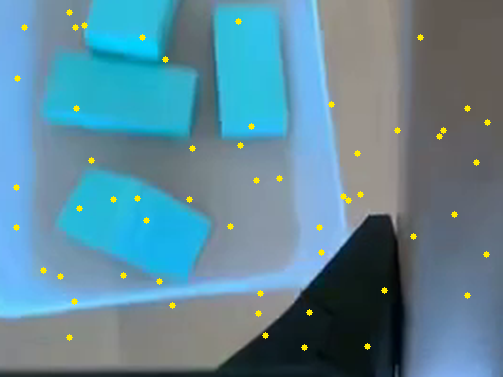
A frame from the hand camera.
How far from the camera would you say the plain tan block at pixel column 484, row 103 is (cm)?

Around 5.9 centimetres

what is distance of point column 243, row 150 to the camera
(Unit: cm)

Around 29.6 centimetres

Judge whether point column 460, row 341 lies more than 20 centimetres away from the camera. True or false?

False

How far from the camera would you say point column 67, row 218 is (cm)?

Around 27.7 centimetres

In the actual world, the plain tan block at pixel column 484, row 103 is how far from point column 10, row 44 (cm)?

Around 25.7 centimetres

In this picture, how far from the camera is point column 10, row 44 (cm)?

Around 27.8 centimetres

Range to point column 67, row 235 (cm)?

Around 28.2 centimetres

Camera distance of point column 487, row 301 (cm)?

Around 7.4 centimetres

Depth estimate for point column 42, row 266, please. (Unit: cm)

Around 27.8 centimetres

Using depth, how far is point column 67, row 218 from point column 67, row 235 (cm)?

Around 0.9 centimetres

